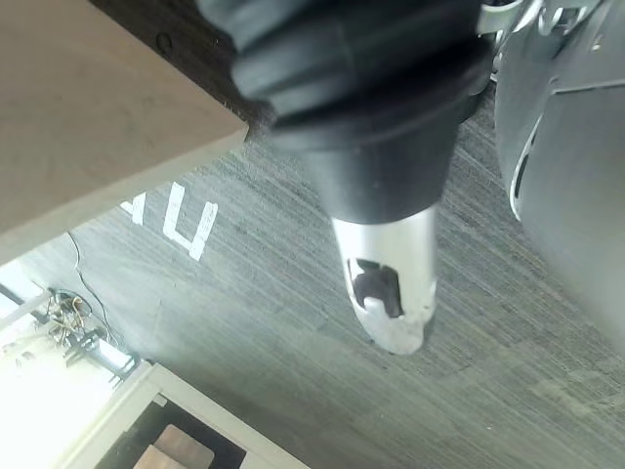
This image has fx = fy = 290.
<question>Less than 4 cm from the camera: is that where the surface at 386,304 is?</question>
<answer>No</answer>
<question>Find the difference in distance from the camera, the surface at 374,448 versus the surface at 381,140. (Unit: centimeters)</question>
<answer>98.3</answer>
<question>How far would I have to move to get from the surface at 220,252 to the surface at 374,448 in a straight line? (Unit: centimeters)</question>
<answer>87.7</answer>
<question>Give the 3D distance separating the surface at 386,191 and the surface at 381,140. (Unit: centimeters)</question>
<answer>1.5</answer>
